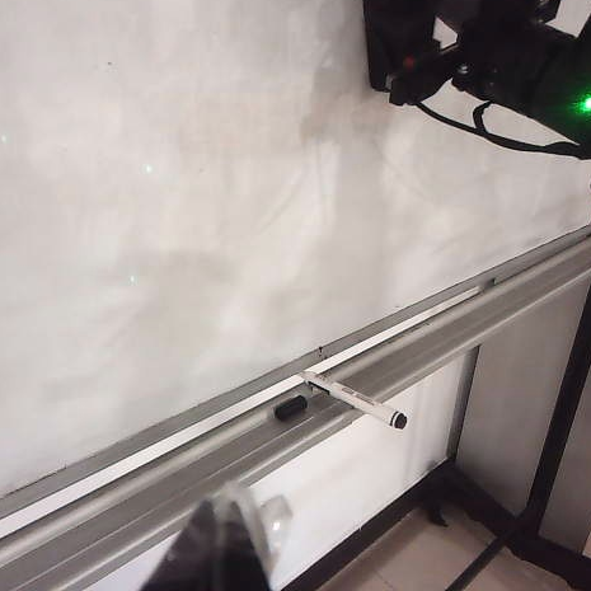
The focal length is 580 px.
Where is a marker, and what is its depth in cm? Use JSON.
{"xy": [385, 413], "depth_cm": 54.9}
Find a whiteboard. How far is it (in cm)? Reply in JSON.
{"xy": [137, 191], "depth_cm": 39.7}
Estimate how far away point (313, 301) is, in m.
0.588
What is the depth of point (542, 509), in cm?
166.0
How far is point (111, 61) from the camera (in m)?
0.349
